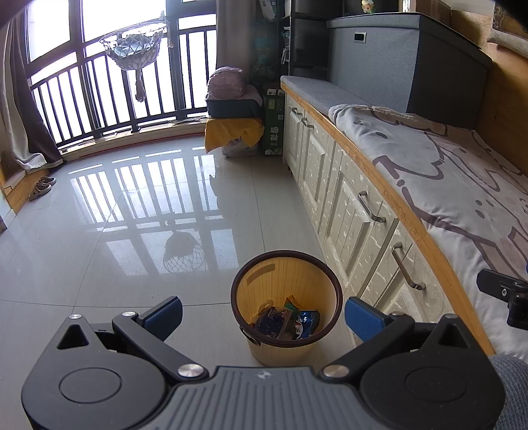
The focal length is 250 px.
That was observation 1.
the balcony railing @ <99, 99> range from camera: 151.1 cm
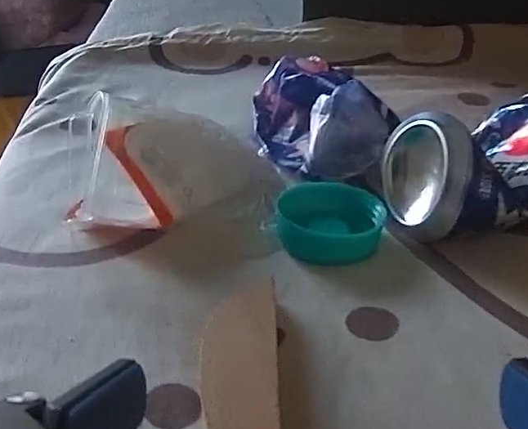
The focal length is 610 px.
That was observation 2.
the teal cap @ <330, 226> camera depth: 28.5 cm
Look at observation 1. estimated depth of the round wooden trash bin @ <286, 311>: 65.3 cm
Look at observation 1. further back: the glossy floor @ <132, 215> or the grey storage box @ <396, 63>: The glossy floor
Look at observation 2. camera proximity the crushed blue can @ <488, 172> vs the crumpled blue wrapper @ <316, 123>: The crushed blue can
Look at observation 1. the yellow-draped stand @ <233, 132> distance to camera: 133.0 cm
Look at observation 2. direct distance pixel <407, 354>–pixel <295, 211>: 9.5 cm
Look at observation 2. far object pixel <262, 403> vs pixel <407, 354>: Pixel <407, 354>
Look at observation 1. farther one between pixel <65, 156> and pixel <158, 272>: Pixel <65, 156>
